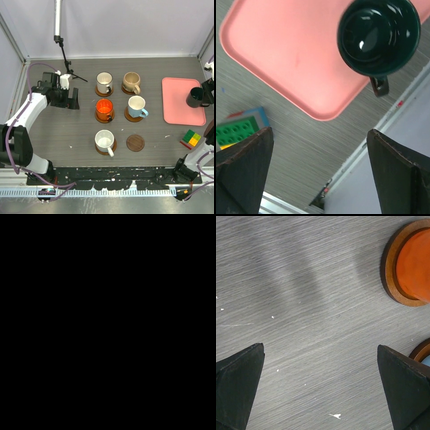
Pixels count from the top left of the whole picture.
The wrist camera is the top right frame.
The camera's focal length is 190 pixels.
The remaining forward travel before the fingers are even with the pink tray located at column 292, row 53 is 0.176 m.
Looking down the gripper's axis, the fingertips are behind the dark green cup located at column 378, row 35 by 0.157 m.
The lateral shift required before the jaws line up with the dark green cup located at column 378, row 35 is 0.077 m right.
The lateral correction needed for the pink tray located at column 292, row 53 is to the left.
